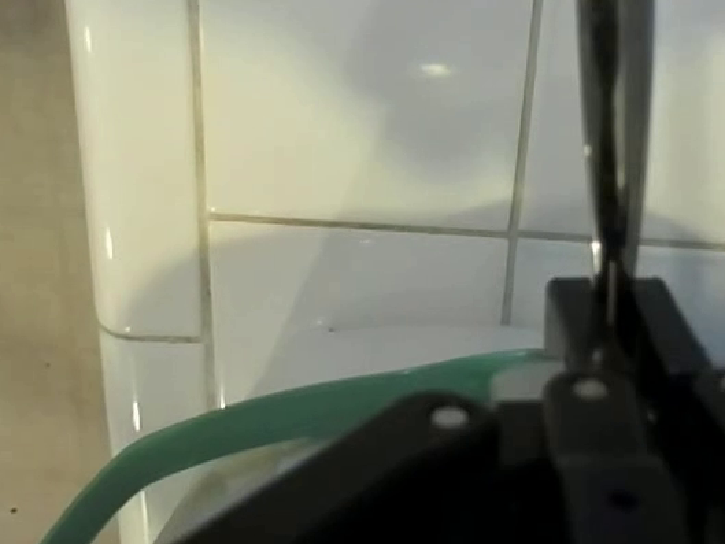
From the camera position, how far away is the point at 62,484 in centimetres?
168.9

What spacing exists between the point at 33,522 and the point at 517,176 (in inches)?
62.89

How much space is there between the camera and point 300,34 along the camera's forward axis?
0.307 metres

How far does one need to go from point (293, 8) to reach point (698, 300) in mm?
168

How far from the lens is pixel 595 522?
3.69 inches

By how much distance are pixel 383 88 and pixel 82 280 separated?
4.072 feet

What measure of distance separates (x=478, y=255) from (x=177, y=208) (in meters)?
0.102

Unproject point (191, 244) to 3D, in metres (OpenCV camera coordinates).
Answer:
(-0.057, -0.010, 0.345)

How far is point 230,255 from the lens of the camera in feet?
1.138

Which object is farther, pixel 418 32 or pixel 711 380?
pixel 418 32

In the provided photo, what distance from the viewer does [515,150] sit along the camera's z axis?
320mm

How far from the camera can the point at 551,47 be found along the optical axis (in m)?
0.303

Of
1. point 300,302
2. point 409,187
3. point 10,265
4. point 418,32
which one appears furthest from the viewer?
point 10,265

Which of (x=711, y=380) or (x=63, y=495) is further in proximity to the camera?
(x=63, y=495)

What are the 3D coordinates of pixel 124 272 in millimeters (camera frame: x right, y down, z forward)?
(-81, 0, 353)

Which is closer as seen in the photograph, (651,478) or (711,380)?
(651,478)

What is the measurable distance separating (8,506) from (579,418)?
1.748 m

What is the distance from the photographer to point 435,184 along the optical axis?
32.8cm

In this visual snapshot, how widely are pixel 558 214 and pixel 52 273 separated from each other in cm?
125.9

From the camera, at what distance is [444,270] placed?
13.51 inches

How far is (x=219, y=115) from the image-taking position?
1.057 feet

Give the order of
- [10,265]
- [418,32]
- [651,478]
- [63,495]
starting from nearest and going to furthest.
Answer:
[651,478] → [418,32] → [10,265] → [63,495]

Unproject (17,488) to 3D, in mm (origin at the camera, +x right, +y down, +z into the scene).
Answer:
(-558, 351, 1702)
